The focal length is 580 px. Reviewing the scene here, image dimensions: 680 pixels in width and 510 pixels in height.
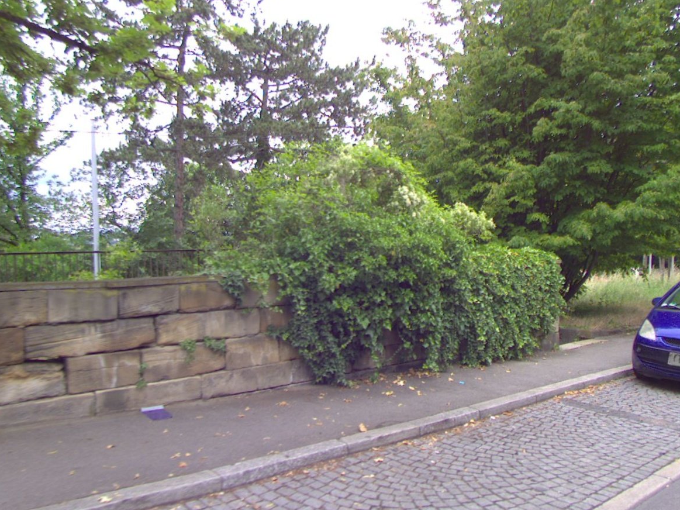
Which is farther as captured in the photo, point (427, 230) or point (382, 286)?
point (427, 230)

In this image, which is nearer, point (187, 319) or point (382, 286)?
point (187, 319)

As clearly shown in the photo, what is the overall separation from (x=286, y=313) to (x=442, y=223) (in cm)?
374

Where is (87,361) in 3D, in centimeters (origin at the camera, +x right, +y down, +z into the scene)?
(-207, 84, 461)

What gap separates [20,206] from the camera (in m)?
25.2

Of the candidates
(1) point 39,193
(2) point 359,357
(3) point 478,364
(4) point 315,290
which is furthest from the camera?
(1) point 39,193

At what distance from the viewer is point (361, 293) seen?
637cm

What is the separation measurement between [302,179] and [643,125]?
7.64 m

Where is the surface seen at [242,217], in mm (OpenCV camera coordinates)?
(-1217, -455, 7206)

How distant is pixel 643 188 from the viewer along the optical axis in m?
13.1

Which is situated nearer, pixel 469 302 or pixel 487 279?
pixel 469 302

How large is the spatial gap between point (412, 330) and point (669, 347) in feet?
11.0

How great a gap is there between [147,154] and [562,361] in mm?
21400

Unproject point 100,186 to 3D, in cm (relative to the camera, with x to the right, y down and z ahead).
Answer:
(-1042, -284, 2470)

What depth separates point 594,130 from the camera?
39.6 ft

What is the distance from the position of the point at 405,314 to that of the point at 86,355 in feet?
11.6

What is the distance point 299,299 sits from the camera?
5.97 m

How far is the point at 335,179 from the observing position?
23.0 ft

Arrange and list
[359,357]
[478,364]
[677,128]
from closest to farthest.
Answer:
[359,357], [478,364], [677,128]

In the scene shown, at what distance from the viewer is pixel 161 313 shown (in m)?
5.15

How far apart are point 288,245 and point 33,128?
223 inches

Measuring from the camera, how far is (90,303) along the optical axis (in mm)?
4673

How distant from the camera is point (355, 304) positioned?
6.30 m
